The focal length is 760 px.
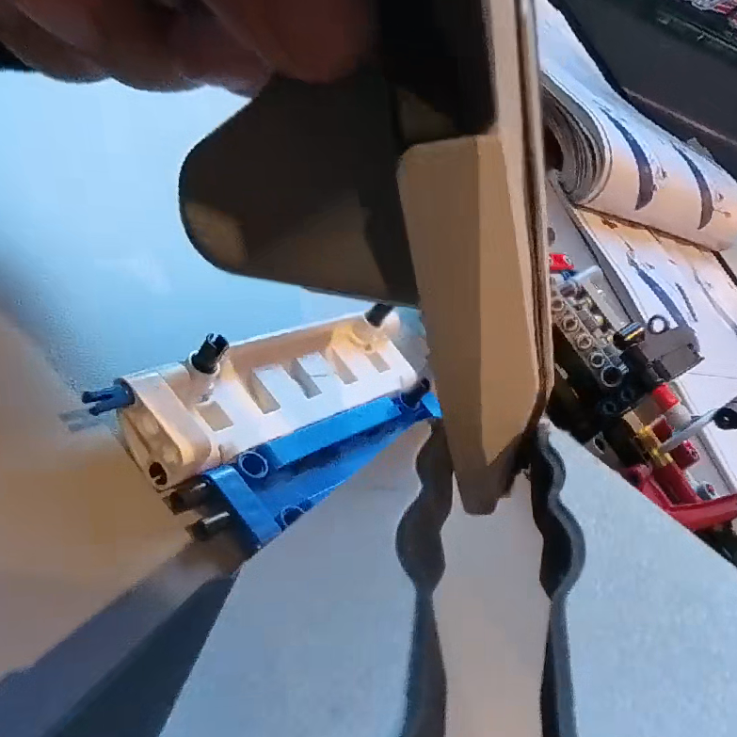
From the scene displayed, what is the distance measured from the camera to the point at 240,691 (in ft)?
0.255

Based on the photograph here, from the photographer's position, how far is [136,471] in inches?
6.92

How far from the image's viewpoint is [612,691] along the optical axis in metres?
0.071

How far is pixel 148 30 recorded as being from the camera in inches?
6.35

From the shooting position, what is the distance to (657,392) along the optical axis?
0.780 feet

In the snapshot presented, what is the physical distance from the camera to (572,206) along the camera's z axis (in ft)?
1.411
